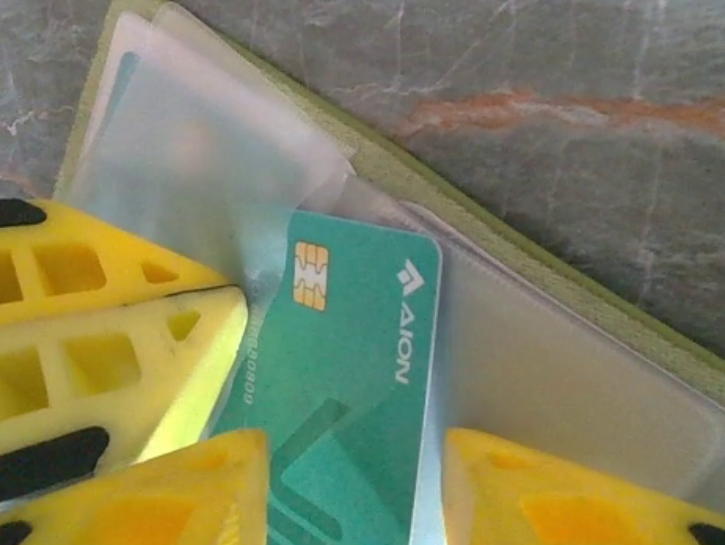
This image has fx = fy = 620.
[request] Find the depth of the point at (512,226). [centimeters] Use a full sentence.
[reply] Relative to the camera, the point at (512,226) sits at a depth of 9.7 cm.
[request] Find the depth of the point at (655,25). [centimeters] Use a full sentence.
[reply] Relative to the camera, the point at (655,25) sits at a depth of 8.1 cm.
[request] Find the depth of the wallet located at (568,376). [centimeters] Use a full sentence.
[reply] Relative to the camera, the wallet located at (568,376) sits at a depth of 9.3 cm.
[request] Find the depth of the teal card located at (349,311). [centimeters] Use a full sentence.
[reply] Relative to the camera, the teal card located at (349,311) sits at a depth of 10.5 cm.
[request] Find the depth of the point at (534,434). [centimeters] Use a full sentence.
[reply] Relative to the camera, the point at (534,434) sits at a depth of 9.6 cm.
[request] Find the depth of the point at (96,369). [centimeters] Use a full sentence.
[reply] Relative to the camera, the point at (96,369) sits at a depth of 10.0 cm.
